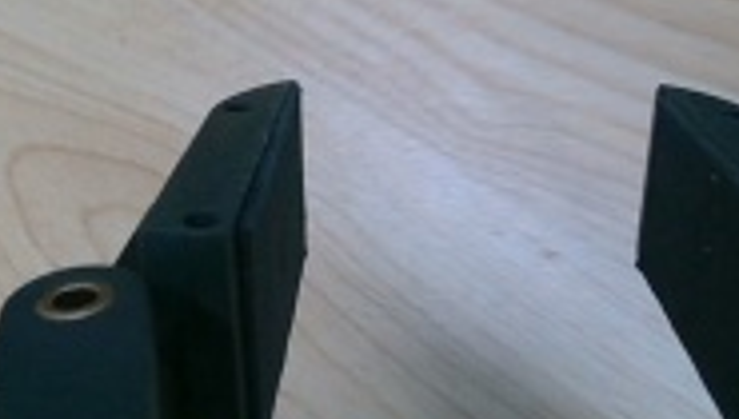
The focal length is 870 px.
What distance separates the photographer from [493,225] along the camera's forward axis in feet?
0.499

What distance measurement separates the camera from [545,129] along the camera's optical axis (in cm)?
16.0

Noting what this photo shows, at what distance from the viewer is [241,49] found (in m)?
0.176

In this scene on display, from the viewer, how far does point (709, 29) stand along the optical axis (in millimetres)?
166

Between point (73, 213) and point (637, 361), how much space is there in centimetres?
10.2

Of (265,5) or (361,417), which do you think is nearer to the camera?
(361,417)

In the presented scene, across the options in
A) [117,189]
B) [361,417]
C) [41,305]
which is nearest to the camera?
[41,305]

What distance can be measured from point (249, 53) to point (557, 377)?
0.087 meters

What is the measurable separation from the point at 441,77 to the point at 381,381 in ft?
0.197

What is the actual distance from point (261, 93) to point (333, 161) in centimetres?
5.9

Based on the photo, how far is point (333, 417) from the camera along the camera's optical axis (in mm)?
140

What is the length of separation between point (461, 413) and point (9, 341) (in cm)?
8.5

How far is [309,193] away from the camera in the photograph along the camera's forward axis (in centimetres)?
15.9

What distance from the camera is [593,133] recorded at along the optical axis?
158 mm

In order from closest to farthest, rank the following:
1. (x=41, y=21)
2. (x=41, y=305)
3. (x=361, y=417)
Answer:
1. (x=41, y=305)
2. (x=361, y=417)
3. (x=41, y=21)

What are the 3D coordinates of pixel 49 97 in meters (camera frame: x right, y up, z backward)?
(-0.064, 0.023, -0.175)

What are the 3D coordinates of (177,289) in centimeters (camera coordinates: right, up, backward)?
(-1.6, -0.7, -7.5)

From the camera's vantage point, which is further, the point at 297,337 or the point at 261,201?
the point at 297,337

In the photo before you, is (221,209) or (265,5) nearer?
(221,209)

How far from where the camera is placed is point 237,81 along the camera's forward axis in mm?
172

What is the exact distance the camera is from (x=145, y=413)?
0.059 meters

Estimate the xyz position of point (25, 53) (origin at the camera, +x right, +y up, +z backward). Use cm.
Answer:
(-7.1, 3.3, -18.1)

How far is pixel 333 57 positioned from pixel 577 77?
4.8 cm
